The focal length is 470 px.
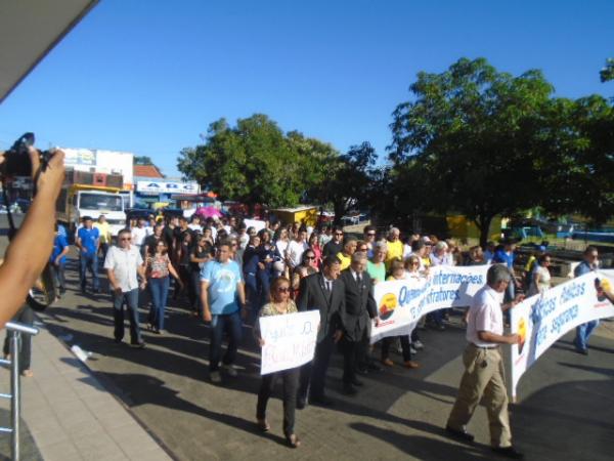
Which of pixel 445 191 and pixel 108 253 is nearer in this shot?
pixel 108 253

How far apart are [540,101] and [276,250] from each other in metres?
16.0

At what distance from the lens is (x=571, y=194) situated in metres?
18.7

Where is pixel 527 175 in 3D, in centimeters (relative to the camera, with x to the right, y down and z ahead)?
(916, -227, 1958)

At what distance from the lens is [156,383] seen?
229 inches

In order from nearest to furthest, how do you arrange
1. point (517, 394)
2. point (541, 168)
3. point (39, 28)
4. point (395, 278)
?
point (39, 28), point (517, 394), point (395, 278), point (541, 168)

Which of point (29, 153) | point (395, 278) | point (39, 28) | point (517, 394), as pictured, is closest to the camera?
point (29, 153)

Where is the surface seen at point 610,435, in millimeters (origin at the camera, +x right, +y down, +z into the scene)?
(3116, 2107, 4840)

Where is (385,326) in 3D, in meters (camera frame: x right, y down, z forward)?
(1.06, 1.30, 6.41)

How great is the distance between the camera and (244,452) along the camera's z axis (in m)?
4.24

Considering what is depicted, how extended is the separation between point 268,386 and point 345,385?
4.87ft

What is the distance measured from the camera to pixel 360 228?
46156mm

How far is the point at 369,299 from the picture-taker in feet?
19.0

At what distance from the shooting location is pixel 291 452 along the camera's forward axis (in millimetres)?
4277

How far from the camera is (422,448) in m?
4.43

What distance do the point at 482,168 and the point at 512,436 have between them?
15833mm

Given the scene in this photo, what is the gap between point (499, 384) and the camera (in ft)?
14.3

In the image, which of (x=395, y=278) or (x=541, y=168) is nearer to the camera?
(x=395, y=278)

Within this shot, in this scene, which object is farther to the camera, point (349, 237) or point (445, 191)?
point (445, 191)

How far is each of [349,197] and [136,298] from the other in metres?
18.9

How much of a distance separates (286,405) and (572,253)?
2892 centimetres

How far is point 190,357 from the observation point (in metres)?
6.84

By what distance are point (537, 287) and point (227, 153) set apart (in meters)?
30.1
